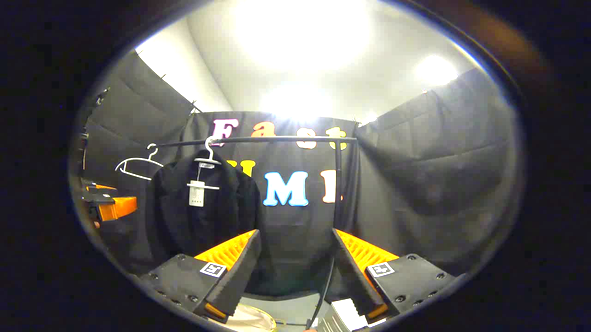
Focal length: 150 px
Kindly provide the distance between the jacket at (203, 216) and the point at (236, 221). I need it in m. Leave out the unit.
0.12

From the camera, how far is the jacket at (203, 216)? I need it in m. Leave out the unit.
0.42

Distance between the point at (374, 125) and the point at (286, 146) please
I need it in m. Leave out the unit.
0.79

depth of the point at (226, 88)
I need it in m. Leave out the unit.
2.02

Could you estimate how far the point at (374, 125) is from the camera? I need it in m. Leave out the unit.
1.08

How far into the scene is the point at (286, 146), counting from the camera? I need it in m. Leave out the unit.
1.26

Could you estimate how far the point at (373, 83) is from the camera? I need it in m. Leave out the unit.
1.83

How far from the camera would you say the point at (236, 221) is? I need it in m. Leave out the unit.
0.46

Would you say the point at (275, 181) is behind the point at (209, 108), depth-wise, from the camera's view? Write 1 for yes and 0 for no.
0

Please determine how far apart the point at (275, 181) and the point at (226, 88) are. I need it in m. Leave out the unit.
2.19

